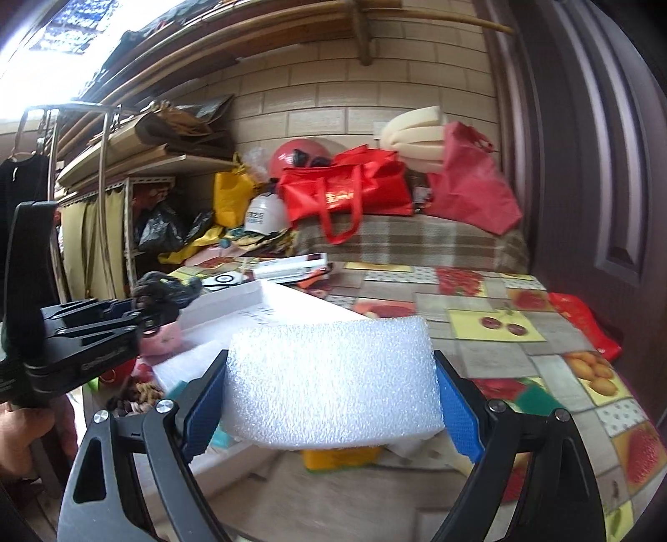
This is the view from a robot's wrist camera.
Q: How far from pixel <217, 259> is pixel <457, 331> (millimeters)?
A: 622 millimeters.
Q: Could you tell me how far apart pixel <203, 475> and pixel <373, 276> really are (millimeters)?
A: 485 millimeters.
Q: Tell me how far into the scene pixel <217, 259> sits, measured from the camera. Use millimeters.
A: 676 millimeters.
